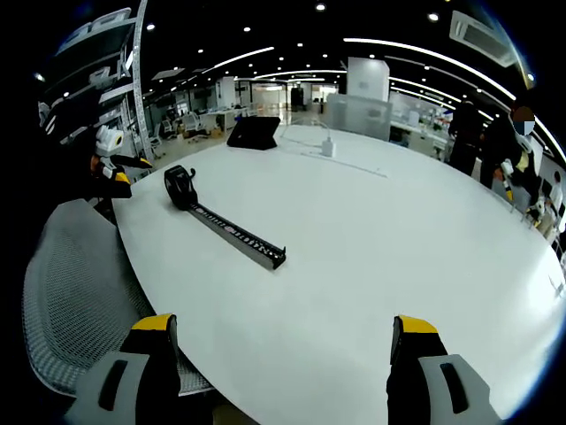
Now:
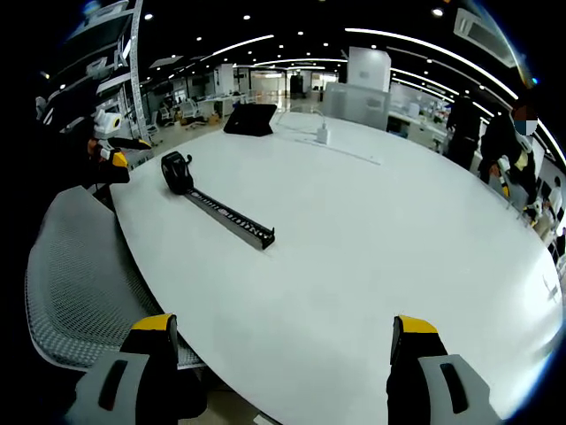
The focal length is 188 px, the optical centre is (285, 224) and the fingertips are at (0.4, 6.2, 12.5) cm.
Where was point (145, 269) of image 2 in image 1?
[146, 282]
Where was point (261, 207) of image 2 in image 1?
[269, 224]
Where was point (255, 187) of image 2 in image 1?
[261, 203]
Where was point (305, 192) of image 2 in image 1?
[313, 207]
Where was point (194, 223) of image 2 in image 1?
[199, 240]
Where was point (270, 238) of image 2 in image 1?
[281, 257]
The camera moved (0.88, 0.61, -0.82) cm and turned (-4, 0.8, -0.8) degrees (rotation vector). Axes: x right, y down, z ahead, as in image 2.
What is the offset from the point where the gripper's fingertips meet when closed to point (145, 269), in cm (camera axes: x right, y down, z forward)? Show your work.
In image 1: (146, 282)
Lens distortion: too large to triangulate
Estimated depth ~ 21.1 cm
Right of the camera ~ -20.3 cm
Down from the camera ~ 6.5 cm
Offset = (right, down, depth) - fingertips = (-20.3, 6.5, 21.1) - (0.4, 6.2, 12.5) = (-20.7, 0.3, 8.6) cm
Between the fingers? no
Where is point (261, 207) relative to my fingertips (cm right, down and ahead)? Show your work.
In image 1: (269, 224)
Lens distortion: small
With the camera's turn undone = (269, 224) rotated by (4, -0.8, 0.8) degrees = (266, 211)
Disparity in x = 266 - 261 = 5 px, too small to triangulate
Estimated depth ~ 30.6 cm
Right of the camera = (x - centre x) * depth / focal length = (261 - 285) * 30.6 / 188 = -3.9 cm
Down from the camera = (y - centre y) * depth / focal length = (207 - 224) * 30.6 / 188 = -2.8 cm
Offset = (right, down, depth) - fingertips = (-3.9, -2.8, 30.6) - (0.4, 6.2, 12.5) = (-4.3, -9.0, 18.1) cm
Between the fingers? no
